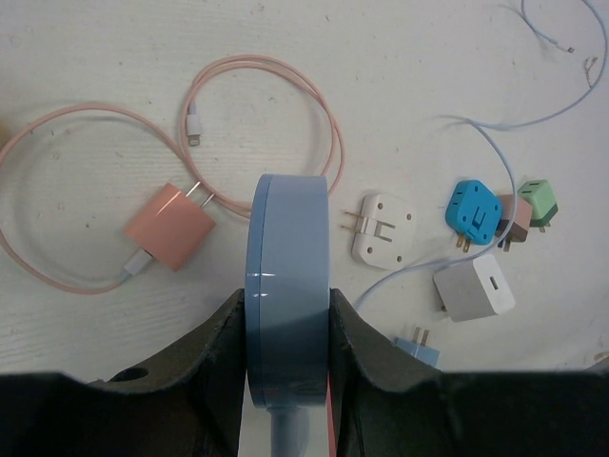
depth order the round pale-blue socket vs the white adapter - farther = the white adapter
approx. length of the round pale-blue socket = 8.4 cm
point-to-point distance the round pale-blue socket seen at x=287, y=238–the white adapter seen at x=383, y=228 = 22.0 cm
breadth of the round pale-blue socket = 2.6 cm
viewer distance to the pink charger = 23.1 cm
